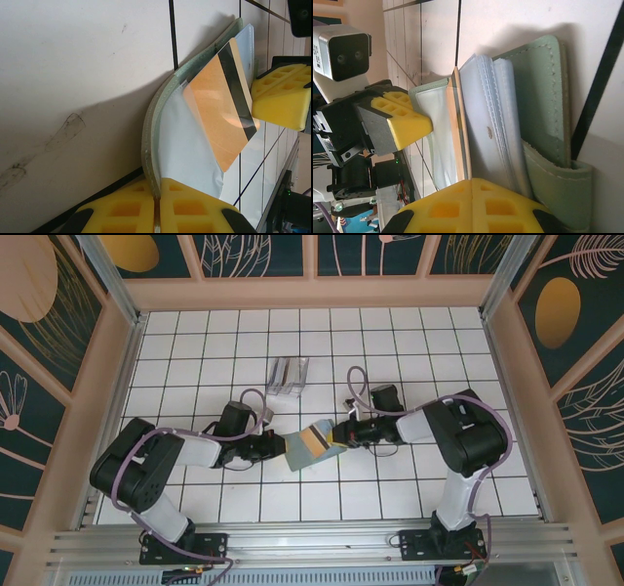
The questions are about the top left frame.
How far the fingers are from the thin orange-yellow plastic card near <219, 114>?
6.4cm.

